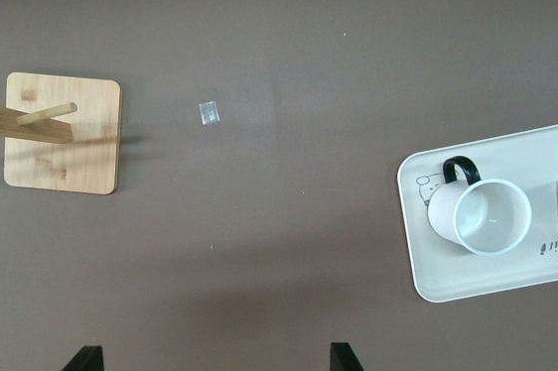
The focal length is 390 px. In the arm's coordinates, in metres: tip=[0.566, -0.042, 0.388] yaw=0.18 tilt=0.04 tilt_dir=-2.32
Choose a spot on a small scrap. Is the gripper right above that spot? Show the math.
Small scrap: pixel (208, 113)
Where the gripper would land: (245, 220)
Error right in the image: about -0.049 m
Error up in the image: about 0.151 m
Image right, in the arm's axes = (cos(yaw), sin(yaw)) = (cos(0.18), sin(0.18)) = (0.984, 0.179)
Image up, in the arm's axes = (-sin(yaw), cos(yaw)) = (-0.179, 0.984)
Move = error right * image right + error up * image up = -0.049 * (0.984, 0.179) + 0.151 * (-0.179, 0.984) = (-0.075, 0.140) m
Goal = tip + move = (0.566, -0.042) + (-0.075, 0.140) = (0.491, 0.098) m
Length of the move = sqrt((-0.075)^2 + 0.140^2) = 0.159 m
Lined up (within 0.02 m)? 0.159 >= 0.02, so no
